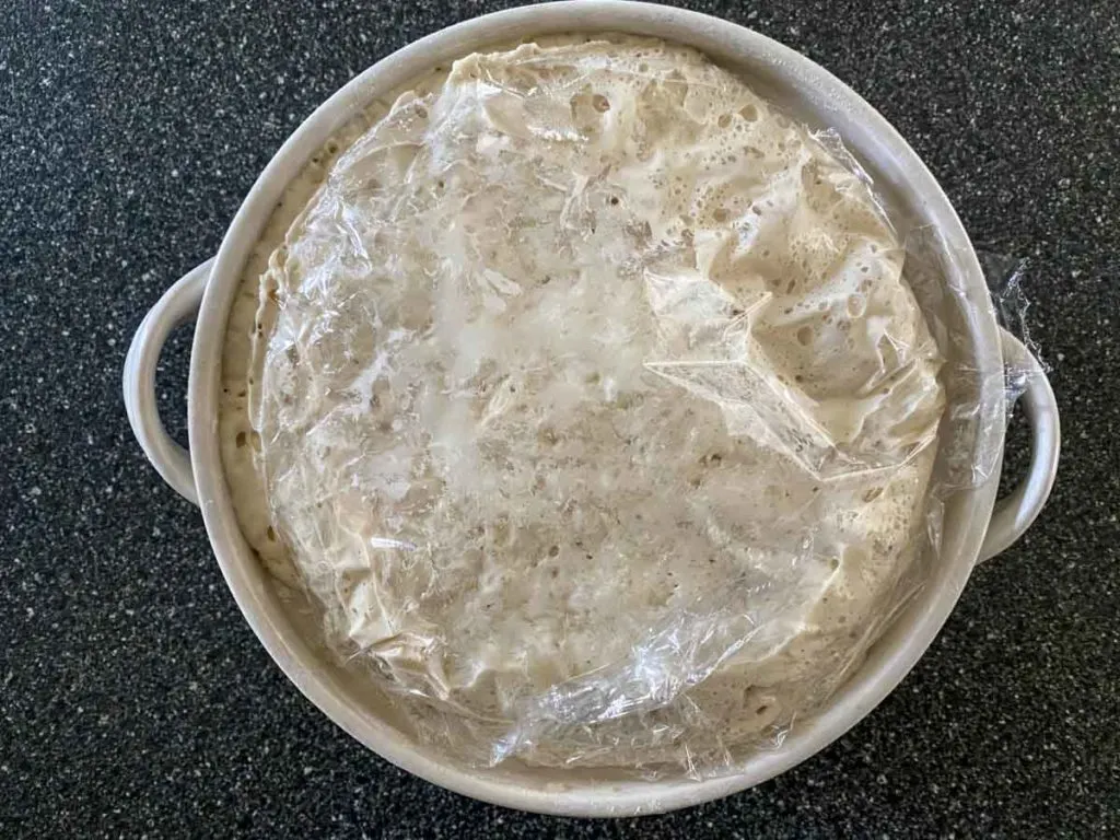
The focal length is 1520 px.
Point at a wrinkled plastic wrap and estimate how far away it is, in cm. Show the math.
Location: (604, 411)
Opposite edges: (475, 58), (733, 758)
Span in the image = sqrt((733 - 475)^2 + (758 - 58)^2) = 746 px
Actual span ≈ 22.0 cm
Distance = focal length * actual span / span in the image = 1520 * 22.0 / 746 = 44.8 cm
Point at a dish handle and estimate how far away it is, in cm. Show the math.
Location: (144, 378)
Opposite edges: (172, 488), (183, 276)
Span in the image = sqrt((183 - 172)^2 + (488 - 276)^2) = 212 px
Actual span ≈ 6.6 cm
Distance = focal length * actual span / span in the image = 1520 * 6.6 / 212 = 47.3 cm
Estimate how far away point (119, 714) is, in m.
0.577
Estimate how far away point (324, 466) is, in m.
0.454
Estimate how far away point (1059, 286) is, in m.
0.561
